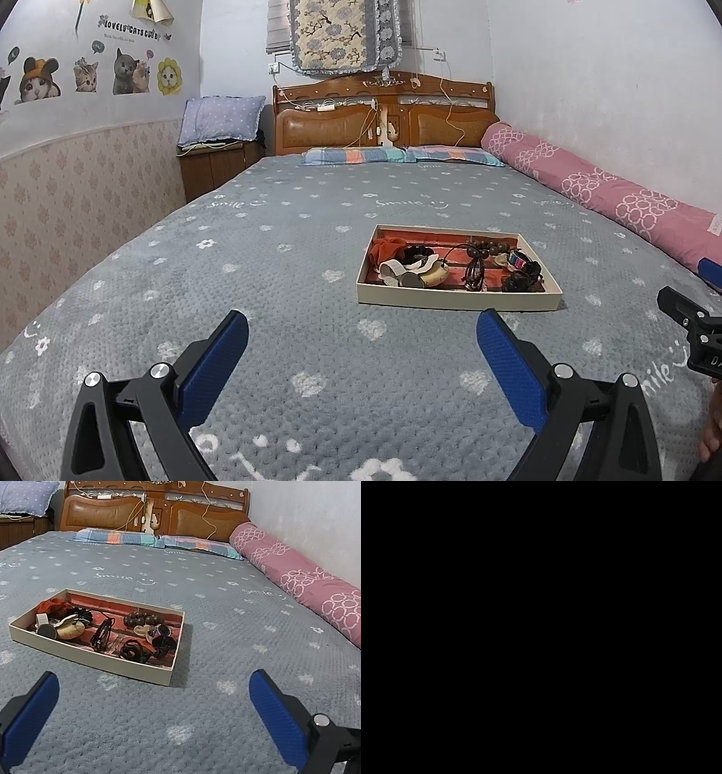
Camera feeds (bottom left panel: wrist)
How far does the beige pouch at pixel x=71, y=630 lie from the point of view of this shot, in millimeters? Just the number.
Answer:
403
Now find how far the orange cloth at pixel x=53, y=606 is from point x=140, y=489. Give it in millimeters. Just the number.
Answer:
1854
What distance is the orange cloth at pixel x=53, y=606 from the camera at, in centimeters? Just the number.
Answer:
43.4
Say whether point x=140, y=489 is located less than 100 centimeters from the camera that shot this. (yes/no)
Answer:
No
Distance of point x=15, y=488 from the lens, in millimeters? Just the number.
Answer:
1439
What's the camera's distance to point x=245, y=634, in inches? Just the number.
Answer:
22.6
